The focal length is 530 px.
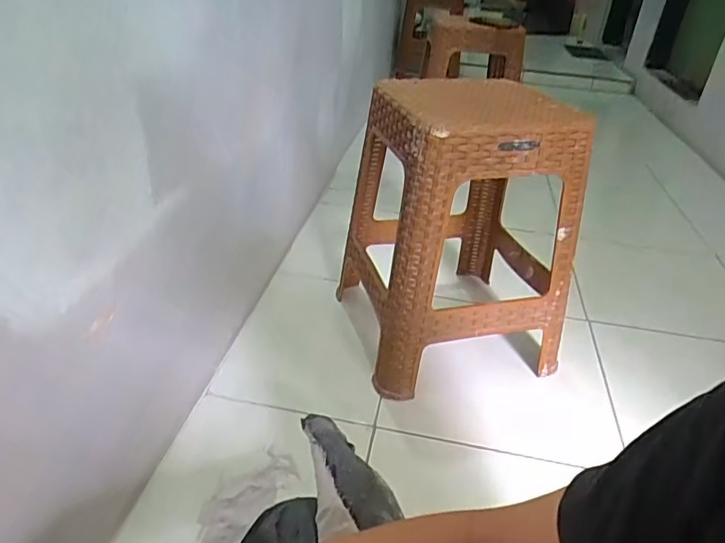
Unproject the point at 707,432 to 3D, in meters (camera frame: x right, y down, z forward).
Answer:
(0.180, 0.084, 0.275)

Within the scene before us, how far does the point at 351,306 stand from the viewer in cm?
114.3

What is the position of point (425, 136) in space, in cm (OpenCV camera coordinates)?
(8.4, -18.0, 70.2)

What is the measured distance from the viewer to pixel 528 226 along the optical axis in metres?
1.425

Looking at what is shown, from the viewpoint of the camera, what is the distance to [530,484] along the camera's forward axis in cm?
81.6

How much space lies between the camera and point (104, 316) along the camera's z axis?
1.919 ft

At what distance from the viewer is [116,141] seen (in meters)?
0.582

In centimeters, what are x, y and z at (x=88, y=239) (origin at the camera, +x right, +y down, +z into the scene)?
(-28.9, -3.4, 55.4)

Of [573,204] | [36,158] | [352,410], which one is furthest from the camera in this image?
[352,410]

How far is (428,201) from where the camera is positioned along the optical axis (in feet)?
2.459

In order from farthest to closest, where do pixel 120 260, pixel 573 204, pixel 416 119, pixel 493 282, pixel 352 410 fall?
1. pixel 493 282
2. pixel 352 410
3. pixel 573 204
4. pixel 416 119
5. pixel 120 260

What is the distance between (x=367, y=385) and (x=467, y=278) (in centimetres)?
43.8

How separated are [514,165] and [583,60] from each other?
200.5 centimetres

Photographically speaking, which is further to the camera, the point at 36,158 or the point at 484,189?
the point at 484,189

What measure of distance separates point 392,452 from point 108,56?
2.166 feet

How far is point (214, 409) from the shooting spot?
87.2 cm

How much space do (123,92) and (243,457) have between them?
1.745 feet

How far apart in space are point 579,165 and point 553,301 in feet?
0.786

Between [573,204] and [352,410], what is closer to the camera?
[573,204]

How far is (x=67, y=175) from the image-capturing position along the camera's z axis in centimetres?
51.5

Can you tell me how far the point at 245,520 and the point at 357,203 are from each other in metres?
0.589

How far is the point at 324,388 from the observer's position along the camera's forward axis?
0.926 meters

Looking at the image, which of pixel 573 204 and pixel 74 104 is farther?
pixel 573 204
